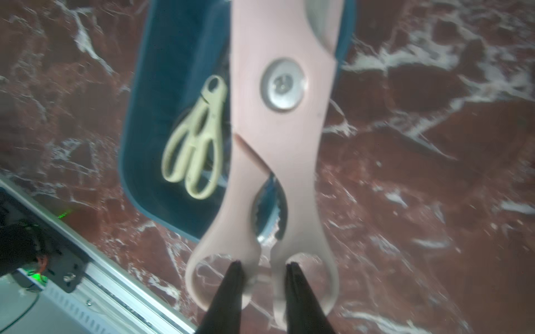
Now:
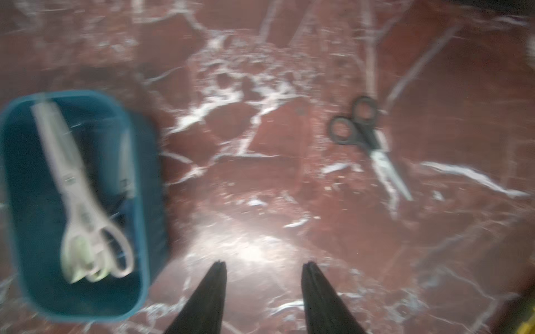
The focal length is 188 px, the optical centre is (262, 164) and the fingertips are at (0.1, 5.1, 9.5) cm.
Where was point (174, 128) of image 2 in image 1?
[347, 64]
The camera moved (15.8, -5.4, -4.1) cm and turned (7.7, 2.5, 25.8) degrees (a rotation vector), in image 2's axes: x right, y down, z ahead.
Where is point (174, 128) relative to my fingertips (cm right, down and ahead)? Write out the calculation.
In image 1: (347, 64)
Lens distortion: small
Corrected for the turn = (347, 64) rotated by (-7.7, -2.5, -25.8) degrees = (290, 72)
Shift in x = 290 - 174 = 116 px
Pixels from centre = 290 - 262 = 28 px
Depth = (focal length * move right - pixels from centre * move ahead) / shift = (188 * 15.8 - 28 * (-4.1)) / 116 = (2970.4 - (-114.8)) / 116 = 3085.2 / 116 = 26.6 cm
Right of the camera ≈ -12.5 cm
Down from the camera ≈ -4.8 cm
From the fingertips = (right, down, depth) - fingertips = (-12.5, -4.8, 26.6) - (0.1, 5.1, 9.5) = (-12.6, -9.9, 17.1) cm
Would the fingertips close on that exact spot? no
